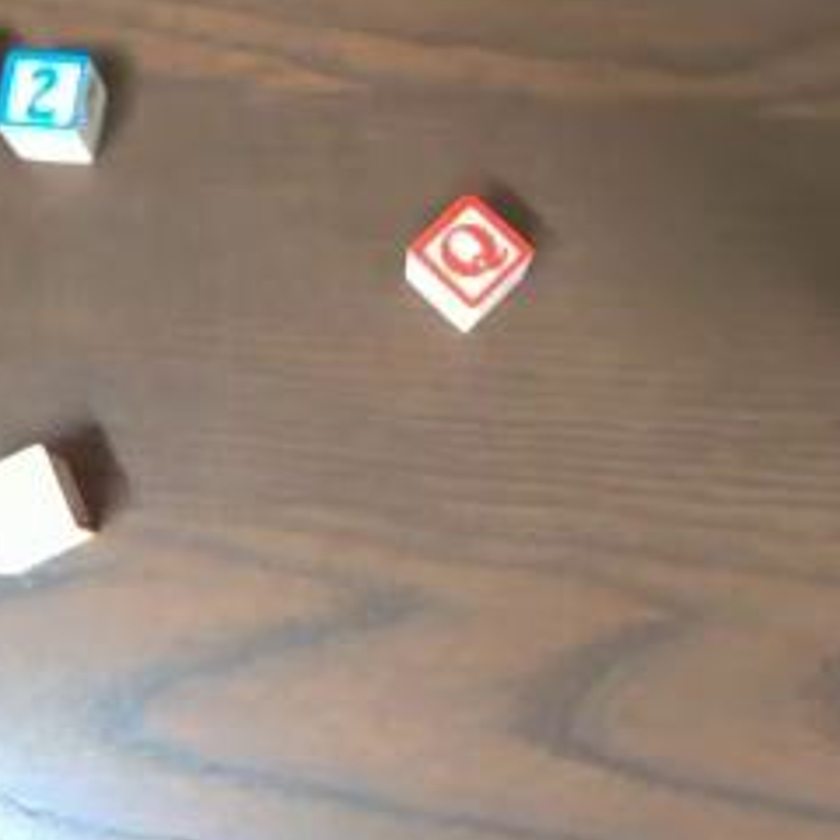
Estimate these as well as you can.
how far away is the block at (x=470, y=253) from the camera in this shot Around 37.2 centimetres
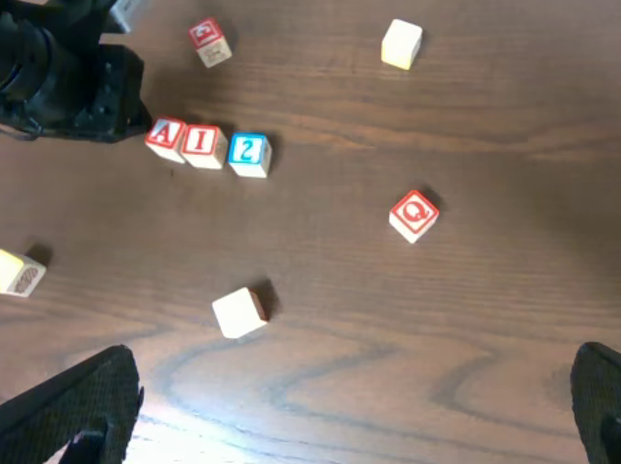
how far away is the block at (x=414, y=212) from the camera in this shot Around 37.3 centimetres
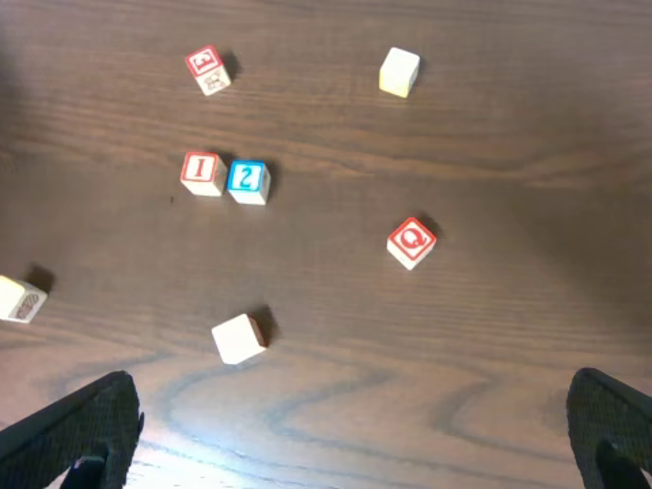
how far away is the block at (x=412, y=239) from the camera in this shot Around 37.3 centimetres
